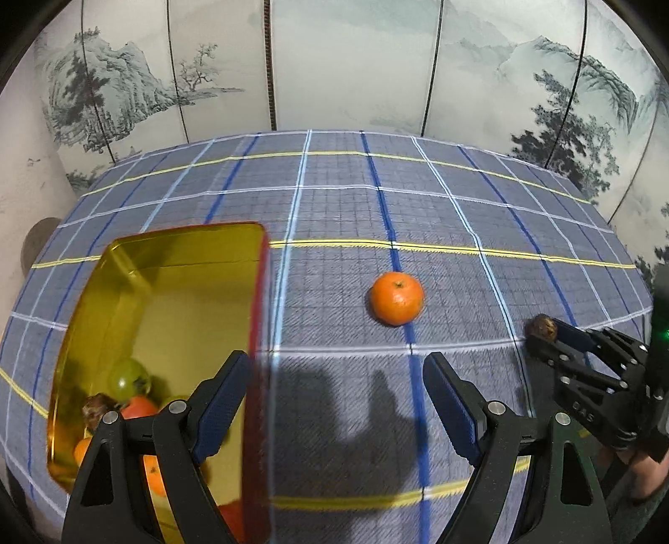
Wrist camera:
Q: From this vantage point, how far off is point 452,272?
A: About 23.5 cm.
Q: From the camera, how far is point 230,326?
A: 19.2 cm from the camera.
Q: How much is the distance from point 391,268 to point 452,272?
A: They're about 6.3 cm apart.
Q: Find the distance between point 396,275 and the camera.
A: Estimated at 19.1 cm.
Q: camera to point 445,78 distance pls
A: It's roughly 58.9 cm from the lens.
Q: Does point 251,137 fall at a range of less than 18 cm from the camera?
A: nope
